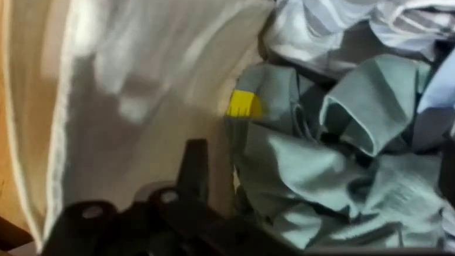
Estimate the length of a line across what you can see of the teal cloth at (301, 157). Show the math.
True size ≈ 11.3 cm
Opposite edges: (234, 163), (408, 150)
Size in pixels = √((408 - 234)² + (163 - 150)²) = 174 px
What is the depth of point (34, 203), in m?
0.112
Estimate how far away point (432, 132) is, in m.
0.229
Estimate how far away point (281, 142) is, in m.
0.250
